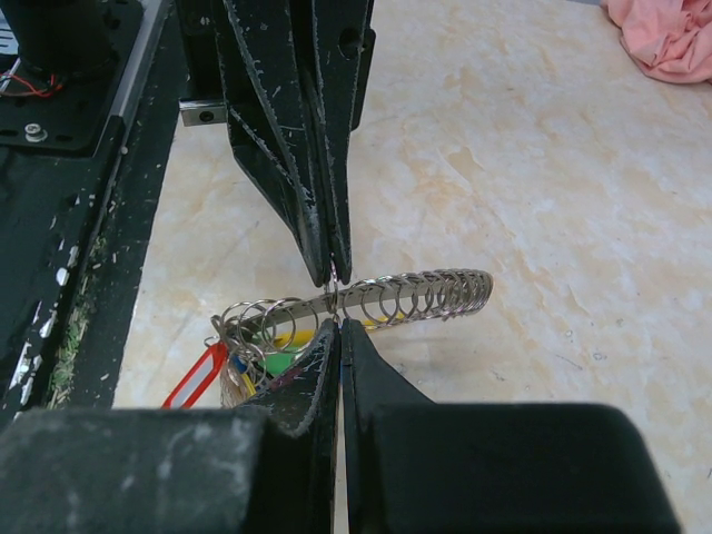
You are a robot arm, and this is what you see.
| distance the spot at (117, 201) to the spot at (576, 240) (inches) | 14.2 |
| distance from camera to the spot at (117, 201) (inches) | 12.7 |
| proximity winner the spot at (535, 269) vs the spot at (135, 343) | spot at (135, 343) |
